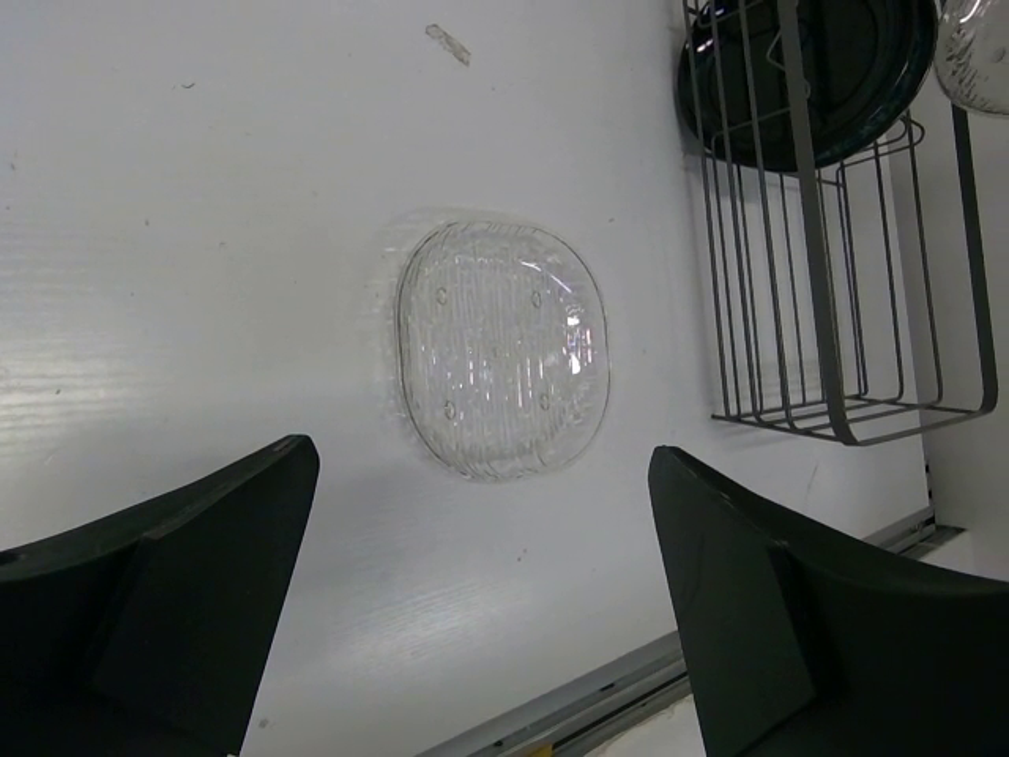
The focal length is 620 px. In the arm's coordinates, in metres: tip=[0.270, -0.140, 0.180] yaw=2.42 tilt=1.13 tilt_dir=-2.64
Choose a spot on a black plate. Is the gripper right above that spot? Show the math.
Black plate: pixel (867, 48)
Spot straight below the gripper: (282, 458)
Error right in the image ≈ 0.315 m
Error up in the image ≈ 0.264 m
Image right, in the arm's axes = (cos(yaw), sin(yaw)) = (cos(2.42), sin(2.42)) = (-0.751, 0.661)
Image up, in the arm's axes = (-sin(yaw), cos(yaw)) = (-0.661, -0.751)
Move = error right × image right + error up × image up = 0.315 × (-0.751, 0.661) + 0.264 × (-0.661, -0.751) = (-0.411, 0.010) m
New position = tip + move = (0.270, -0.140) + (-0.411, 0.010) = (-0.141, -0.130) m
Distance to move = √((-0.411)² + 0.010²) = 0.411 m
Lined up (within 0.02 m)? 0.411 ≥ 0.02, so no
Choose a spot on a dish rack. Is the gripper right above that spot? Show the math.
Dish rack: pixel (831, 338)
Spot straight below the gripper: (282, 458)
Error right in the image ≈ 0.275 m
Error up in the image ≈ 0.072 m
Image right, in the arm's axes = (cos(yaw), sin(yaw)) = (cos(2.42), sin(2.42)) = (-0.751, 0.661)
Image up, in the arm's axes = (-sin(yaw), cos(yaw)) = (-0.661, -0.751)
Move = error right × image right + error up × image up = 0.275 × (-0.751, 0.661) + 0.072 × (-0.661, -0.751) = (-0.254, 0.128) m
New position = tip + move = (0.270, -0.140) + (-0.254, 0.128) = (0.016, -0.012) m
Distance to move = √((-0.254)² + 0.128²) = 0.284 m
Lined up (within 0.02 m)? 0.284 ≥ 0.02, so no
